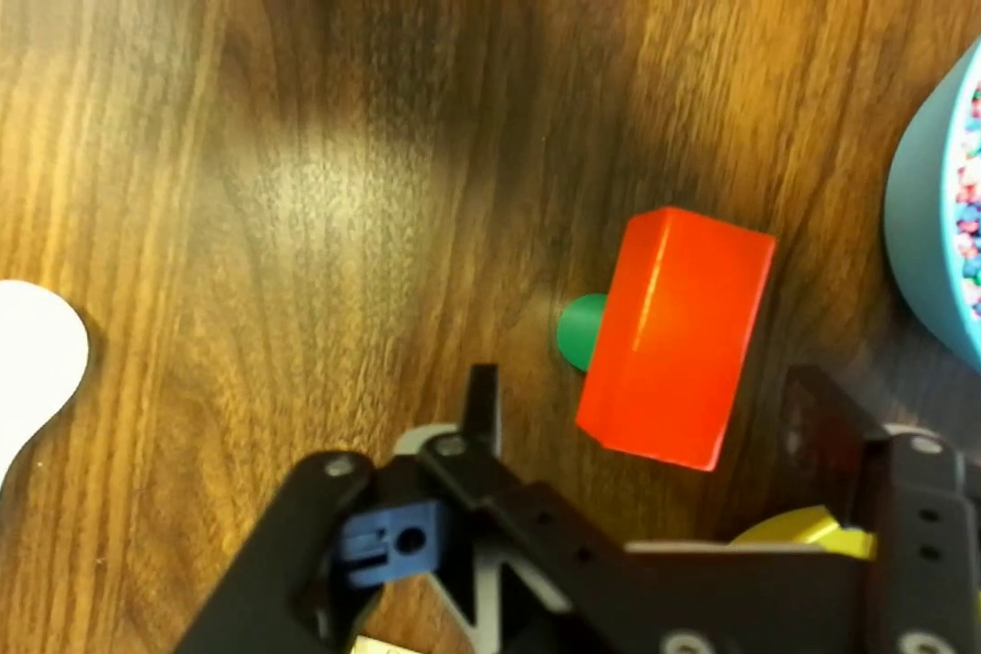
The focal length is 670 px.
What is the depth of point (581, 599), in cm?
7.7
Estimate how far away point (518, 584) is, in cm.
10.0
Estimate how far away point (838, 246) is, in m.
0.262
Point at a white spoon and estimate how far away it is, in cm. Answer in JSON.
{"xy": [23, 339], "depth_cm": 20.9}
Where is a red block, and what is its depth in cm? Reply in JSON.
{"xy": [692, 260], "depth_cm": 16.0}
